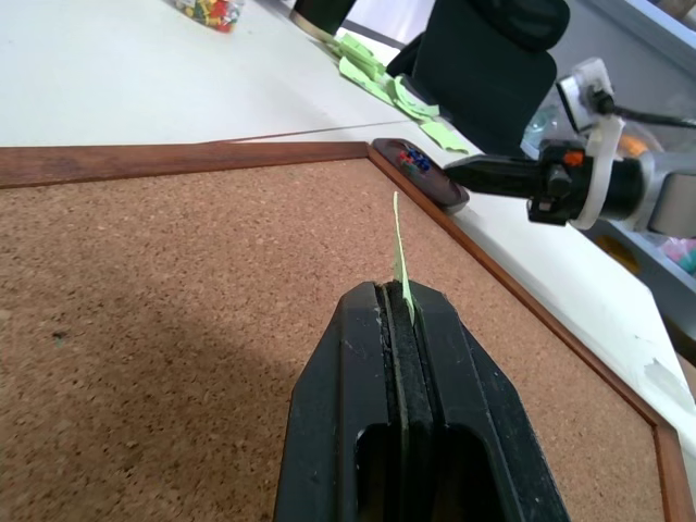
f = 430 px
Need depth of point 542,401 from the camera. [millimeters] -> 213 millimeters.
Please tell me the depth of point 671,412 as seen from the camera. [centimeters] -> 31.9 centimeters.
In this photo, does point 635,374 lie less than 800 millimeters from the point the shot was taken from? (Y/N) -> Y.
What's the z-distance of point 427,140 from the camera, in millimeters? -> 505 millimeters.
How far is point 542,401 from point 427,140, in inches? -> 14.3 inches.
